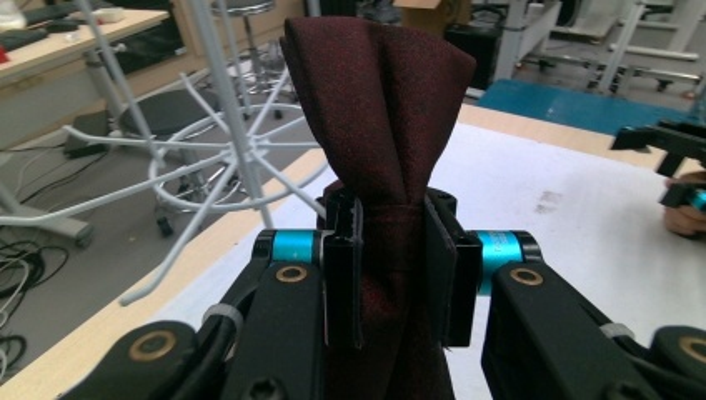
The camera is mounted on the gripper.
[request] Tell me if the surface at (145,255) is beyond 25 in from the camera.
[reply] yes
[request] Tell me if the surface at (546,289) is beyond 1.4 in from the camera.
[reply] yes
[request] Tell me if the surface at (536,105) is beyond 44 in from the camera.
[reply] yes
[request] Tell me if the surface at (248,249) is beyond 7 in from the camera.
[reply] yes
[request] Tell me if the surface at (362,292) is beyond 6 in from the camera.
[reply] no
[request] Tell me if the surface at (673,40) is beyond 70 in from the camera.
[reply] yes
